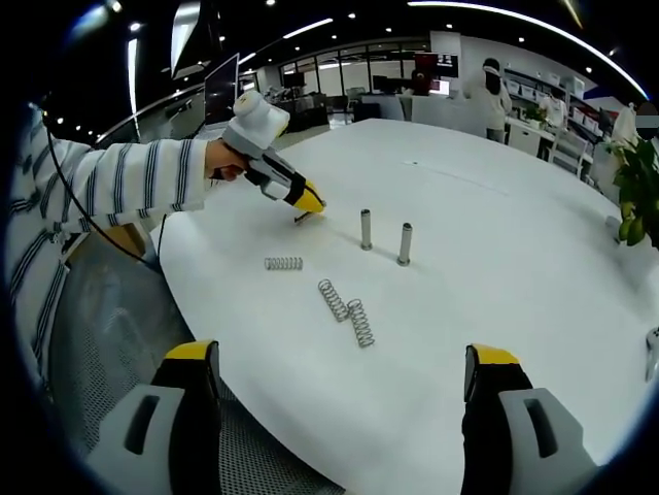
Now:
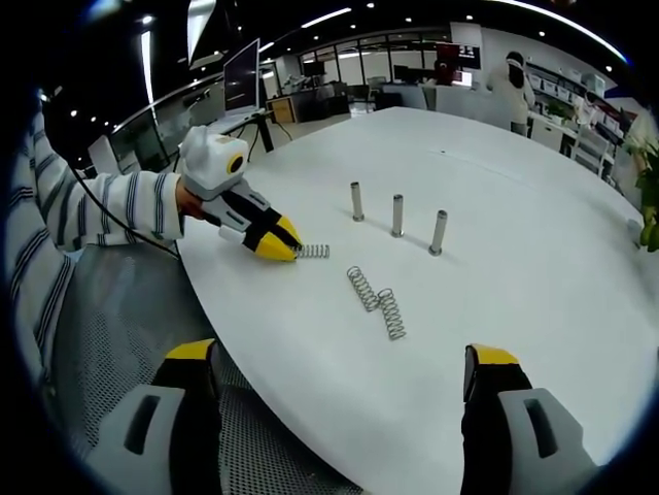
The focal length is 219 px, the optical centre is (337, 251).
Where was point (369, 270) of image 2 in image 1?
[339, 282]
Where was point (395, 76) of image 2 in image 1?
[374, 87]
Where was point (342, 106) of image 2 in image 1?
[321, 118]
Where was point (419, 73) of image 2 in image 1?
[398, 83]
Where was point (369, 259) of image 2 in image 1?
[339, 271]
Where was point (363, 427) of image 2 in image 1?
[339, 430]
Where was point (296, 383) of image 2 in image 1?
[273, 390]
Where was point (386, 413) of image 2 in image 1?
[360, 416]
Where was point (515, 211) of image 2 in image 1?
[486, 218]
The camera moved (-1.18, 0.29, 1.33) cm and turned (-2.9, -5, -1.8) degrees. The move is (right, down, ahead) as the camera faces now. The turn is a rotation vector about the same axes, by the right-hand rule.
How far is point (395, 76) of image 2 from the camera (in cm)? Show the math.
In image 1: (374, 87)
Lens distortion: too large to triangulate
Estimated depth ≈ 355.1 cm
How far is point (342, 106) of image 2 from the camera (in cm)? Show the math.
In image 1: (321, 118)
Lens distortion: too large to triangulate
Estimated depth ≈ 401.8 cm
